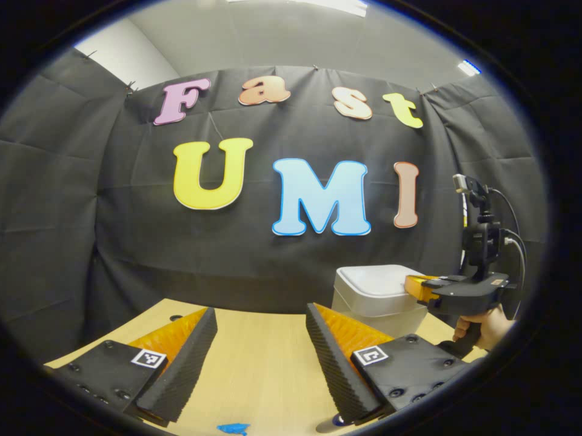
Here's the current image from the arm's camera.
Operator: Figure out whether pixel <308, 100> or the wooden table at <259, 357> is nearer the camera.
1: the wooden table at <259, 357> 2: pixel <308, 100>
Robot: 1
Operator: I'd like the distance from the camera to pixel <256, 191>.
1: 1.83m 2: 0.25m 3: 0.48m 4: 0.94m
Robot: 3
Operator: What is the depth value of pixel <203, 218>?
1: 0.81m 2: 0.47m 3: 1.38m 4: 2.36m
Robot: 2
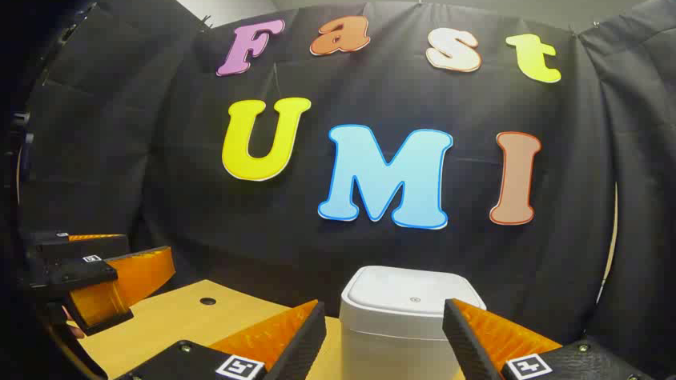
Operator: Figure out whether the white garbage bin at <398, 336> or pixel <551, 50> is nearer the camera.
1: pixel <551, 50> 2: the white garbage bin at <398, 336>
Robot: 2
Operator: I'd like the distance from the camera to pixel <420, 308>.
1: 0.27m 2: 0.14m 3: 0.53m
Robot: 1
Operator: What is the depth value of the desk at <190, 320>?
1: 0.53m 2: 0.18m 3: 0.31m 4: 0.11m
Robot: 1
